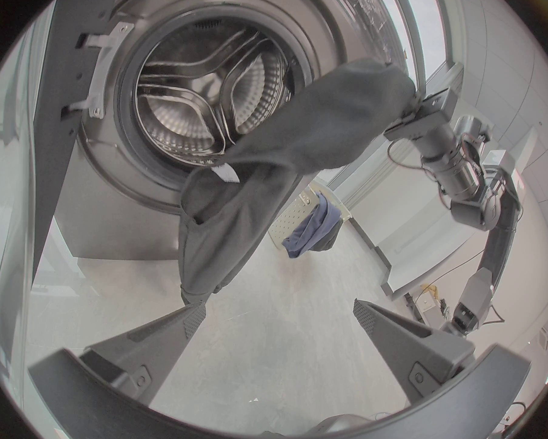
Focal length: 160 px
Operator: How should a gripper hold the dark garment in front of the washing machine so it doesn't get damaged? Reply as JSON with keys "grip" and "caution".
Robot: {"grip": "pinch a fold of the fabric gently but firmly", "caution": "avoid pulling hard or snagging it on the machine's door opening"}
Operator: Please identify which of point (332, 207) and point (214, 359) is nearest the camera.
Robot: point (214, 359)
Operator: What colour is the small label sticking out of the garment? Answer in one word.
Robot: White
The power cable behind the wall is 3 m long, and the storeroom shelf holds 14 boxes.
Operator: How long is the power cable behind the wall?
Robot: 3 m
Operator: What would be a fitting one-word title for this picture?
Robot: Laundry
